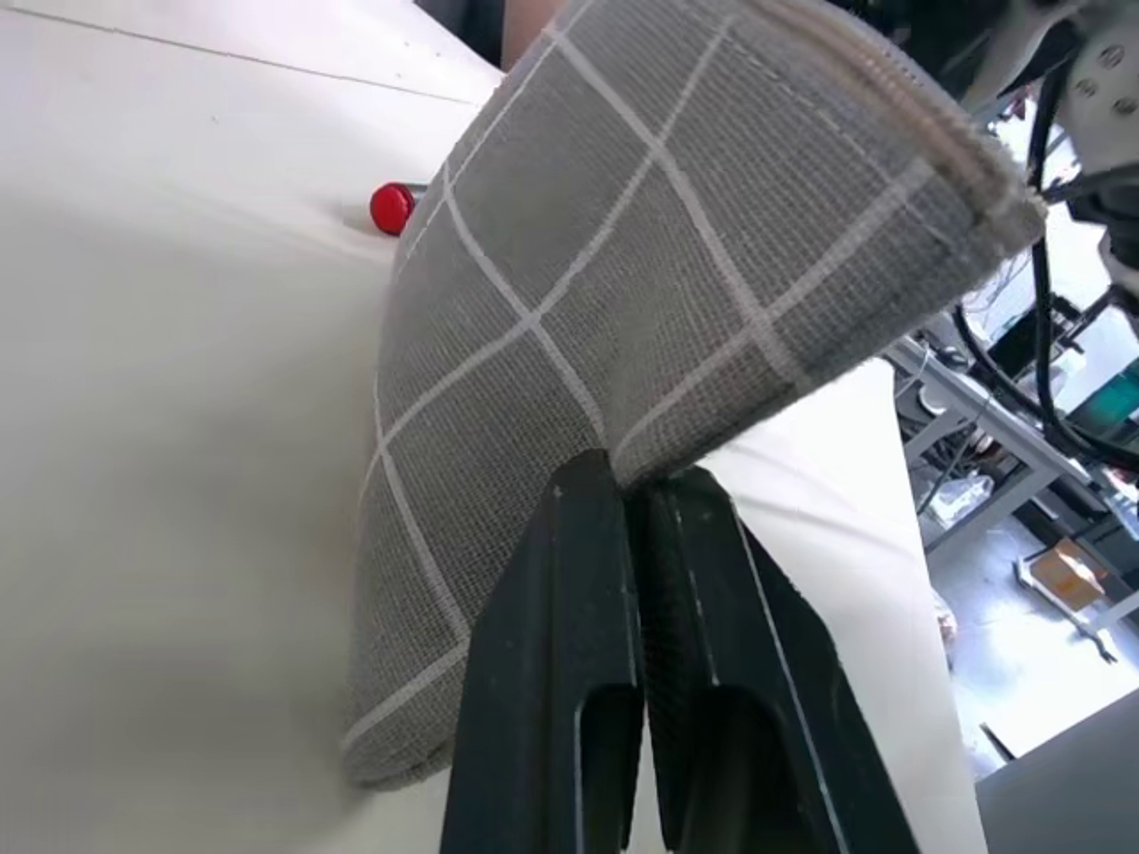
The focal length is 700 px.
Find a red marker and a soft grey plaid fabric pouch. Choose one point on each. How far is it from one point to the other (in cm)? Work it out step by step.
Red marker: at (394, 203), depth ≈ 23.6 cm
Soft grey plaid fabric pouch: at (709, 200), depth ≈ 8.5 cm
Gap in the image plane ≈ 9.0 cm
Depth gap = 23.6 − 8.5 = 15.1 cm
Straight-line distance = √(gap in the image plane² + depth gap²) = √(9.0² + 15.1²) = 17.6 cm
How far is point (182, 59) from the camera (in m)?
0.25
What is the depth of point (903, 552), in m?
0.30
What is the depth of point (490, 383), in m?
0.12
